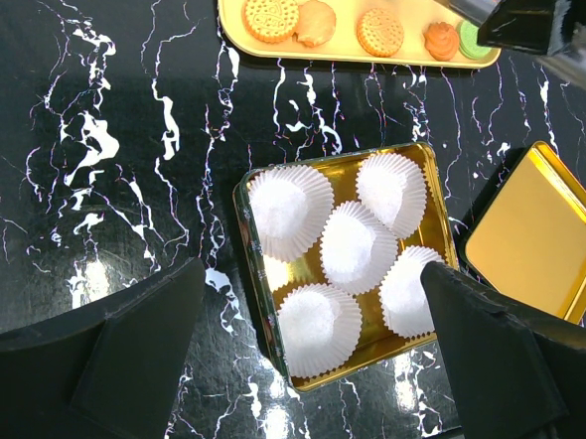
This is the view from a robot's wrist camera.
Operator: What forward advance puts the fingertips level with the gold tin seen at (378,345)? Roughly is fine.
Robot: 5 centimetres
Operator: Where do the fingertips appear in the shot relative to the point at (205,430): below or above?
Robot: above
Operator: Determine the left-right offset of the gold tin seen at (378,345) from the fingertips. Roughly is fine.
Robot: 5 centimetres to the right
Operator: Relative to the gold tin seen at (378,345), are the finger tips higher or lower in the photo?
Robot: higher
